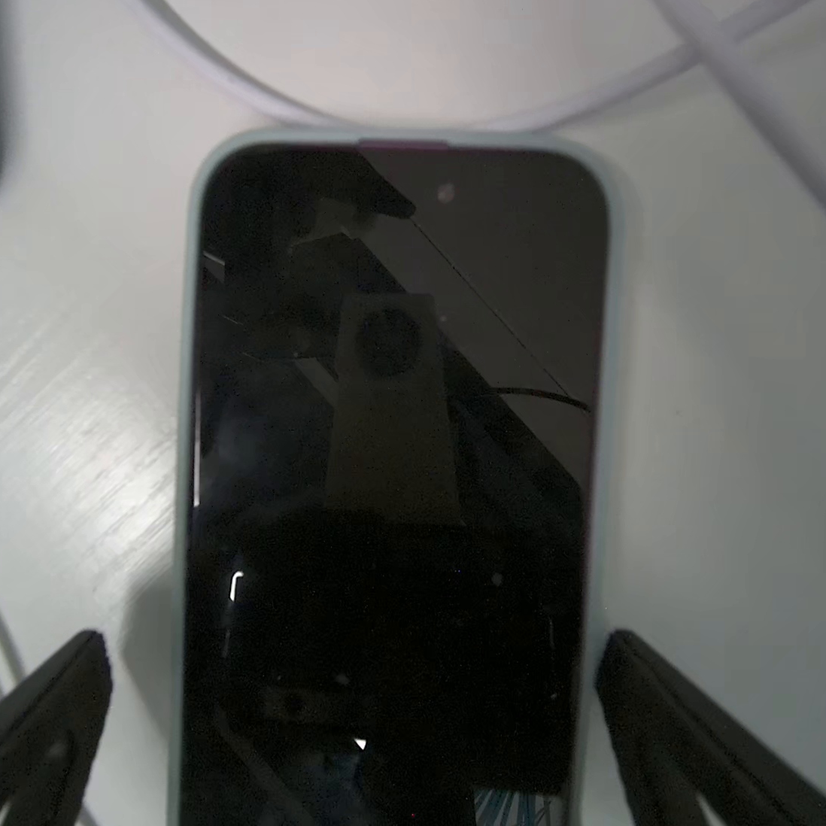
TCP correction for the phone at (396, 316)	0.7 cm to the right, 5.6 cm up
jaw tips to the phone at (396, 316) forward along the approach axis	2.0 cm
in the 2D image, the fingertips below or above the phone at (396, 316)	below
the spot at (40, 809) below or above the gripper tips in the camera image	below
